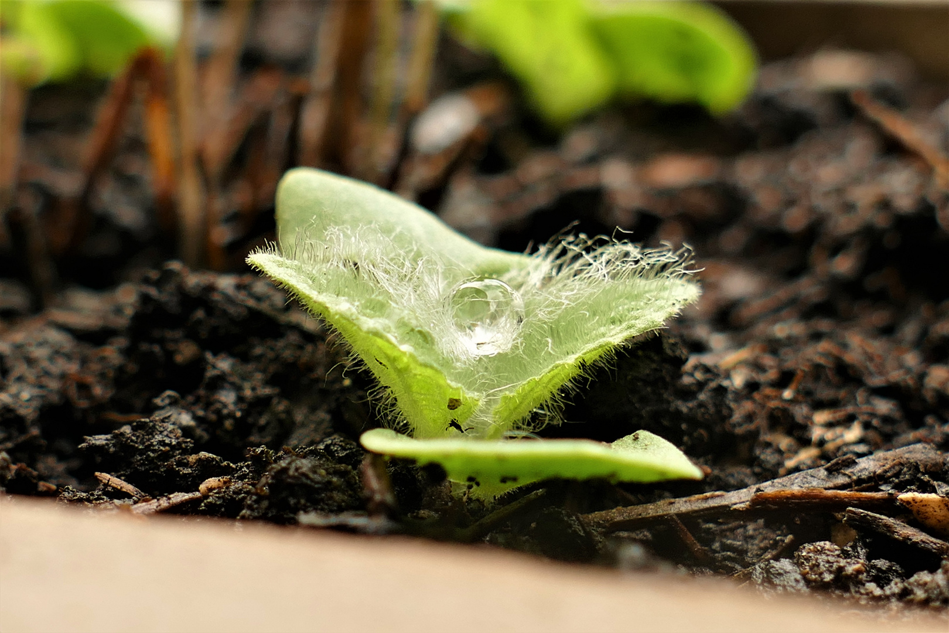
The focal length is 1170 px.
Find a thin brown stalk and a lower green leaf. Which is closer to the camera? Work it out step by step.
Thin brown stalk: at (160, 140), depth ≈ 10.2 cm
Lower green leaf: at (539, 460), depth ≈ 5.5 cm
Comparison: 5.5 < 10.2
Answer: lower green leaf
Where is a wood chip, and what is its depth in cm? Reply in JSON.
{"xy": [164, 503], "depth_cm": 6.3}
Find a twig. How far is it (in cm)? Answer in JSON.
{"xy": [98, 156], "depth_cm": 10.1}
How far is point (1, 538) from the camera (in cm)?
5.1
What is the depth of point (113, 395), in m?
0.078
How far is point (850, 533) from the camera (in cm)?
6.5
